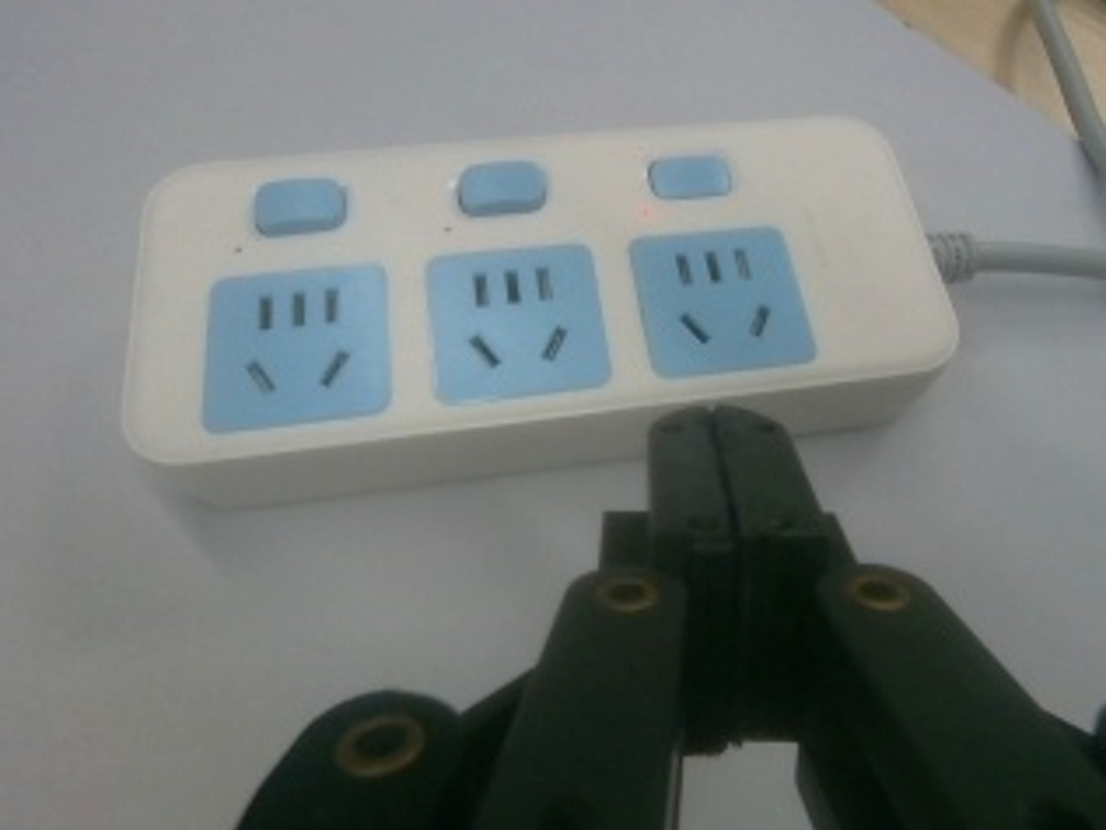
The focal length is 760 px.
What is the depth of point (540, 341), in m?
0.152
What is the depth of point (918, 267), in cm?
16.8
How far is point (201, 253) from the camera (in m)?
0.153
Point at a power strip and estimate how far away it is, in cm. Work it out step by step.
Location: (428, 313)
Edges: (131, 342), (937, 275)
Apparent size = √((937 − 131)² + (342 − 275)²) = 809 px
True size ≈ 16.5 cm
Depth = focal length × true size / apparent size = 760 × 16.5 / 809 = 15.5 cm
